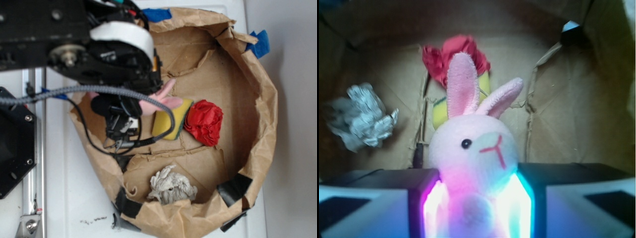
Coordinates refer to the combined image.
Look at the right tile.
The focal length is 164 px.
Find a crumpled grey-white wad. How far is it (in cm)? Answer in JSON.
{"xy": [361, 122], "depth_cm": 13.3}
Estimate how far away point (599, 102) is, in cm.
15.1
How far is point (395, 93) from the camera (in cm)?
17.3
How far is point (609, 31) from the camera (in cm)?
10.3
